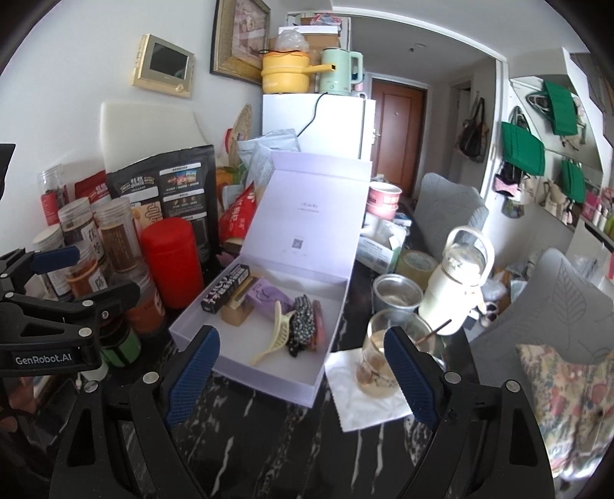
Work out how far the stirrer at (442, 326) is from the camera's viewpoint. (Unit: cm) 23.7 cm
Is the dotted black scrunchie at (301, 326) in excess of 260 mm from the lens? Yes
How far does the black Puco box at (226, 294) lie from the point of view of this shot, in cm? 36.3 cm
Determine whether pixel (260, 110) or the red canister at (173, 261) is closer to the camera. The red canister at (173, 261)
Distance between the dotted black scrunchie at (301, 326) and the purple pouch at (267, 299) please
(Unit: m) 0.081 m
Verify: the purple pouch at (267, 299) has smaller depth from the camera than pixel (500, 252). Yes
